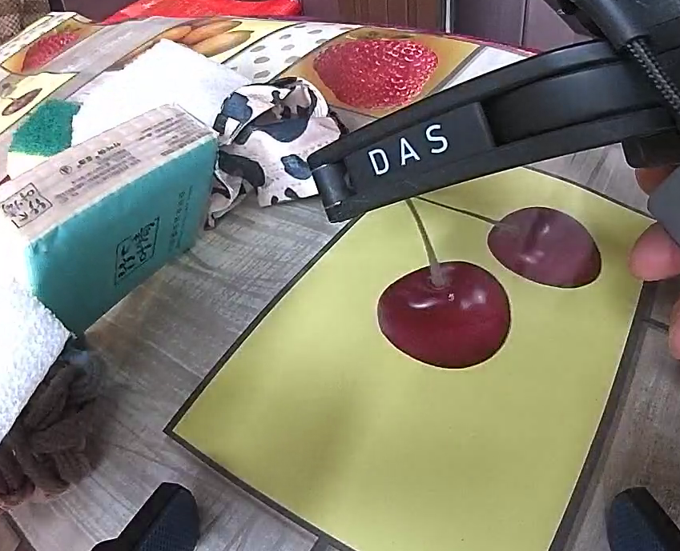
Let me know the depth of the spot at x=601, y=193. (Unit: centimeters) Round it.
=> About 17 centimeters.
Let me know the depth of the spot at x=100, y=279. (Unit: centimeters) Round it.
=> About 13 centimeters.
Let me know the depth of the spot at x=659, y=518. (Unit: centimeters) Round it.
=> About 8 centimeters.
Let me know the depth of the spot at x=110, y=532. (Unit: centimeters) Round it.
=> About 11 centimeters.
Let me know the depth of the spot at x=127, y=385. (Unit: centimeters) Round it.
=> About 14 centimeters.
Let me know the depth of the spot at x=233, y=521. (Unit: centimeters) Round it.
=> About 11 centimeters.
